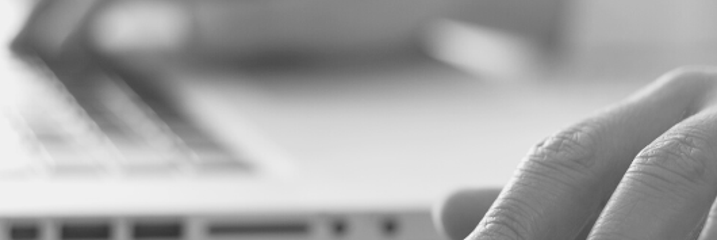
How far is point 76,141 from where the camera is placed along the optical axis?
0.51 m

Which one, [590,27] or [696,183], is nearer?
[696,183]

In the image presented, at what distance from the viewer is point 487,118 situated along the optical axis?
0.63 metres

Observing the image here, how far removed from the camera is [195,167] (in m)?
0.47

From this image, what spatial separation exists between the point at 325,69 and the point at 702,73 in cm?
47

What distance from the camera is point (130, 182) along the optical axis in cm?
43

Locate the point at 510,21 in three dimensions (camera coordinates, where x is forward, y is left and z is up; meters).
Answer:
(0.87, -0.10, 0.07)

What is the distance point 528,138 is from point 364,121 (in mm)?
88

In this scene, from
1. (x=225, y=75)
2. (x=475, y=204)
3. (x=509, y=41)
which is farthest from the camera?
(x=509, y=41)

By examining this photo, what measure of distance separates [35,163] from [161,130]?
0.10m

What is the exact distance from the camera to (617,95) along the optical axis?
2.30ft

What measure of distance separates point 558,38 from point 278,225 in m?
0.51

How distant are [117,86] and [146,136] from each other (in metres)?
0.17

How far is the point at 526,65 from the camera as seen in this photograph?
2.88ft

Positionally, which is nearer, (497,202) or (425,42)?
(497,202)

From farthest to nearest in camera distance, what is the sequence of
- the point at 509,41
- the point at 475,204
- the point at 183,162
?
1. the point at 509,41
2. the point at 183,162
3. the point at 475,204

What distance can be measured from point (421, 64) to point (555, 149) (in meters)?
0.53

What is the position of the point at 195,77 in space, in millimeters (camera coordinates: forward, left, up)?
(759, 94, 24)

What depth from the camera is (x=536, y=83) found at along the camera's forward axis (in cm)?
78

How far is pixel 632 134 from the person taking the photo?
0.32 meters

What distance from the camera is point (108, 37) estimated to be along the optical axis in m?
0.88

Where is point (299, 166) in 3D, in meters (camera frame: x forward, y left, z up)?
(0.48, 0.02, -0.02)
